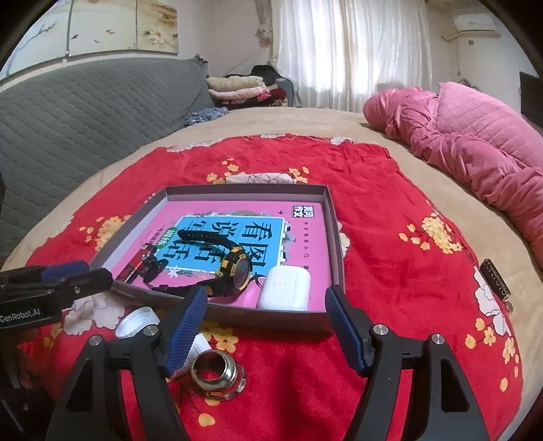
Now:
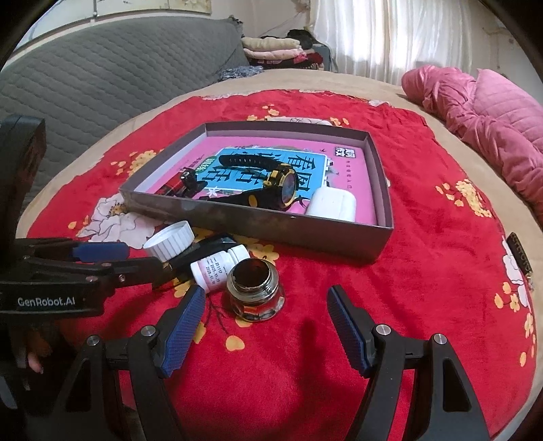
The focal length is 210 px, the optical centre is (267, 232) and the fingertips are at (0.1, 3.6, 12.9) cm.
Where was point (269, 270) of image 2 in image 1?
[226, 362]
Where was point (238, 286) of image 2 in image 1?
[200, 378]
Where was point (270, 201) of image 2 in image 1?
[224, 289]
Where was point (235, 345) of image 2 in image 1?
[207, 421]
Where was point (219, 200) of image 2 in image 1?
[177, 292]
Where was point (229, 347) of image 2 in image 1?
[202, 423]
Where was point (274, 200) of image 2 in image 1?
[228, 288]
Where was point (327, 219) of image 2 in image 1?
[277, 312]
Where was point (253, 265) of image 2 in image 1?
[212, 358]
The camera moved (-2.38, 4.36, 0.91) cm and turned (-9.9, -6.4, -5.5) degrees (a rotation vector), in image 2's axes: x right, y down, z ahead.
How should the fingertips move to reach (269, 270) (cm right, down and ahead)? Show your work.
In image 1: (226, 362)
Lens distortion: too large to triangulate
Depth by eye ≈ 13.6 cm
Right of the camera = (x - centre x) × depth / focal length = (269 - 267) × 13.6 / 210 = 0.1 cm
Down from the camera = (y - centre y) × depth / focal length = (270 - 232) × 13.6 / 210 = 2.5 cm
Offset = (right, down, depth) - fingertips = (0.1, 2.5, 13.6) - (0.1, 3.6, 12.9) = (0.0, -1.1, 0.7) cm
Would the fingertips close on that exact spot? maybe
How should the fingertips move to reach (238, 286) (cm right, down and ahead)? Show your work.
In image 1: (200, 378)
Lens distortion: too large to triangulate
Depth by eye ≈ 13.0 cm
Right of the camera = (x - centre x) × depth / focal length = (238 - 267) × 13.0 / 210 = -1.8 cm
Down from the camera = (y - centre y) × depth / focal length = (286 - 232) × 13.0 / 210 = 3.3 cm
Offset = (right, down, depth) - fingertips = (-1.8, 3.3, 13.0) - (0.1, 3.6, 12.9) = (-1.9, -0.3, 0.1) cm
Would the fingertips close on that exact spot? yes
